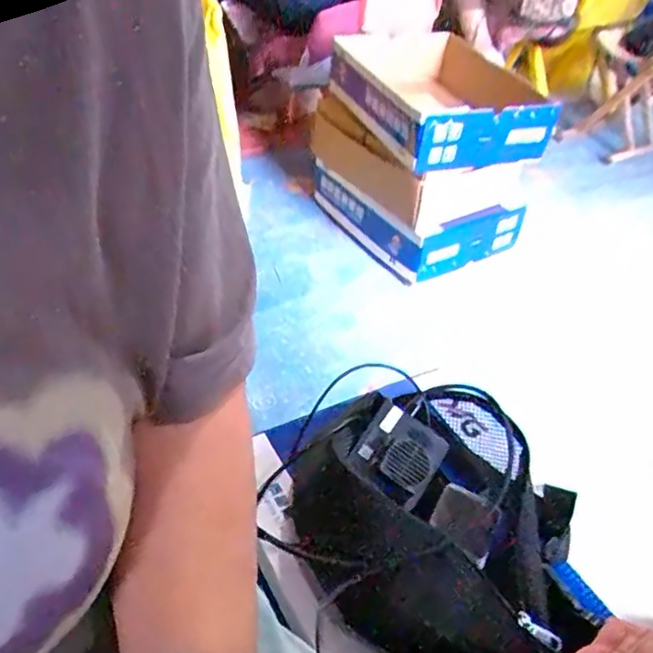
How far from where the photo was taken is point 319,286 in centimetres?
122.4

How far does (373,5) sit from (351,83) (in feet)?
1.08

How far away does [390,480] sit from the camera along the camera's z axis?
51.1cm

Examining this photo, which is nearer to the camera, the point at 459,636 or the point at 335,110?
the point at 459,636

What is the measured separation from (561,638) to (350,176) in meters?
0.97

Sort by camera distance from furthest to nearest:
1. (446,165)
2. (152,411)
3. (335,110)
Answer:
(335,110) → (446,165) → (152,411)

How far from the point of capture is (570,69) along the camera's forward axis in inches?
81.04

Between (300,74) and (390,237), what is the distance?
0.48 m

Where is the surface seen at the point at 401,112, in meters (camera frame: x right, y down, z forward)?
(0.132, -0.381, 1.047)

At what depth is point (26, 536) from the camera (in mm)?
198

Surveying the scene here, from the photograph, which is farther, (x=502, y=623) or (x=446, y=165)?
(x=446, y=165)

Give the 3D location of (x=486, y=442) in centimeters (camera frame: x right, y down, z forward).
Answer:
(16.7, 12.1, 61.6)

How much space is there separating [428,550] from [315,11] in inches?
49.87

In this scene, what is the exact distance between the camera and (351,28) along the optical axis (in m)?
1.36

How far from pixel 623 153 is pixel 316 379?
126.8 centimetres

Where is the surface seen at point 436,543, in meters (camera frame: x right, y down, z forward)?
(0.090, 0.178, 0.484)

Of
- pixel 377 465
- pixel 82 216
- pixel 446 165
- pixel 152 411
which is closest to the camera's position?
pixel 82 216

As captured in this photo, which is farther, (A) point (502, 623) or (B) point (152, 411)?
(A) point (502, 623)

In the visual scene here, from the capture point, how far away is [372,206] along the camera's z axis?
1.22 meters

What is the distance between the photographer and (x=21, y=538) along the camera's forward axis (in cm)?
19.7

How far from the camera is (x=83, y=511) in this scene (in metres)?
0.22

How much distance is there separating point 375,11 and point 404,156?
503 millimetres

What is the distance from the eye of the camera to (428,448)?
532 millimetres
